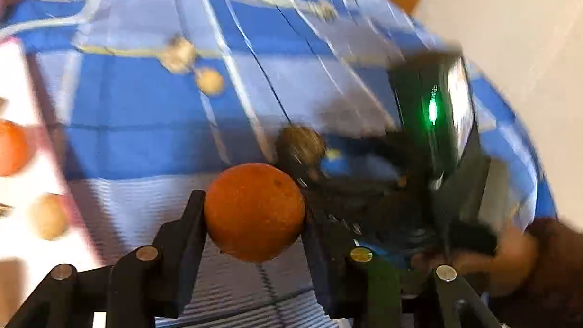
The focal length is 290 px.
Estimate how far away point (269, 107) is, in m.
0.289
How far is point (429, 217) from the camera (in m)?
0.128
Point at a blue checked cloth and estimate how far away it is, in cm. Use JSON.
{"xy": [140, 138], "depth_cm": 22.2}
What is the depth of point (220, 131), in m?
0.252
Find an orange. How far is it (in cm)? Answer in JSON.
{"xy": [253, 205], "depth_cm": 9.6}
